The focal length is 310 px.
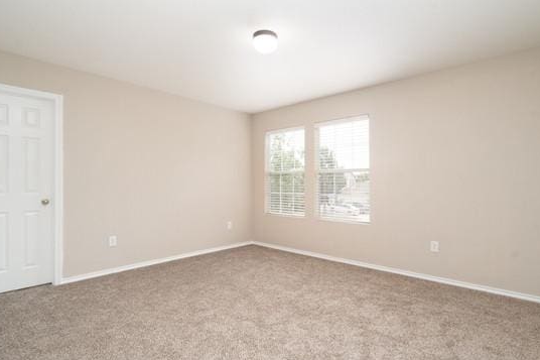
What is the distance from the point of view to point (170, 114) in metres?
4.54

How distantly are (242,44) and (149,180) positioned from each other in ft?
7.66

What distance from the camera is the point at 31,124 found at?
3.39 metres

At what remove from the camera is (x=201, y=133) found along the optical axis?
4953 millimetres

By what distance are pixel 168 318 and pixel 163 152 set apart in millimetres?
2505

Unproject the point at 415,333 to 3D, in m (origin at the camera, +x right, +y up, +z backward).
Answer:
(1.10, -1.16, -2.28)

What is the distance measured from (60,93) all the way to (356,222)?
396 cm

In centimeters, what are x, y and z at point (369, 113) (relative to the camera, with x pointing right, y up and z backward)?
(135, 90, -412)

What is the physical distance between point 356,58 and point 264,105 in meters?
2.15

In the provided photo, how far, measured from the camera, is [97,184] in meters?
3.82

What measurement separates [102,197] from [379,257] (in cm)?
360

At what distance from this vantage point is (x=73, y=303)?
2.95m

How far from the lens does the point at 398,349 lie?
6.79 ft

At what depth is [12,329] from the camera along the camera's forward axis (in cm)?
243

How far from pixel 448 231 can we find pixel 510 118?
1.32 m

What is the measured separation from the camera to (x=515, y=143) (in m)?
2.97

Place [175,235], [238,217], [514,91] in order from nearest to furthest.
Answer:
[514,91]
[175,235]
[238,217]

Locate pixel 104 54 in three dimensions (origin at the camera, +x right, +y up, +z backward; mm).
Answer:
(-1703, 1286, -3222)

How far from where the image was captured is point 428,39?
9.16 ft

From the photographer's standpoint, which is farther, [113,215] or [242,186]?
[242,186]

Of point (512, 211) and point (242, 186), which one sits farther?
point (242, 186)

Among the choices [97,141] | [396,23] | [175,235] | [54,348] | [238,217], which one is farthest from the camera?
[238,217]

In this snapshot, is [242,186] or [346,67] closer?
[346,67]
